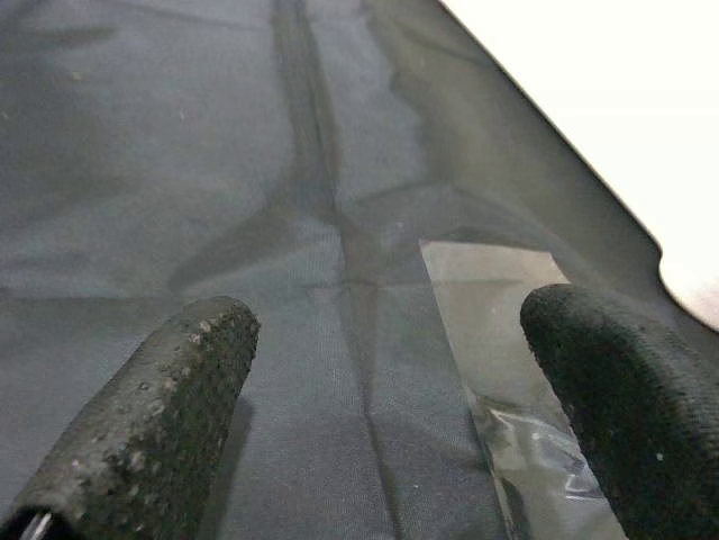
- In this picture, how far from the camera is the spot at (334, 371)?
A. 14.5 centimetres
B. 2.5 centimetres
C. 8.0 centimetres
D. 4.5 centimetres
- A.
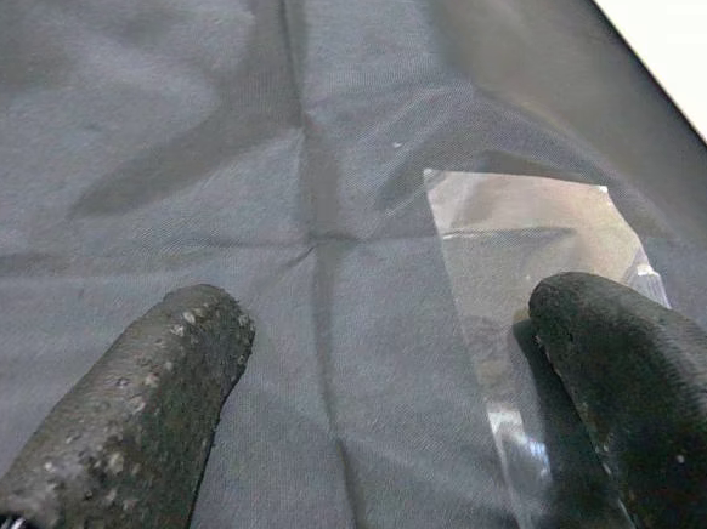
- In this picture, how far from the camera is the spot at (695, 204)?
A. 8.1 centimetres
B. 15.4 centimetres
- B.
